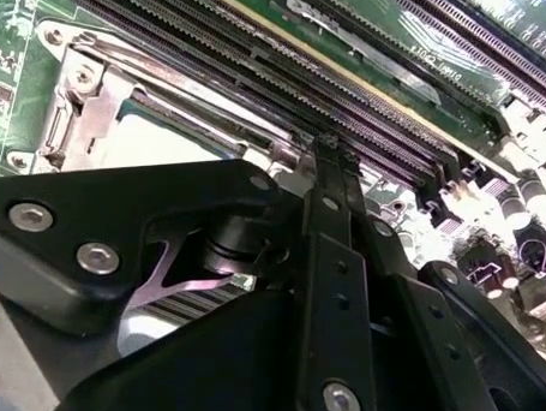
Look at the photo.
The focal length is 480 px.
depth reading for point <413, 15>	128 millimetres
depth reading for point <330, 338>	72 millimetres
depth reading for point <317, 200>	116 millimetres
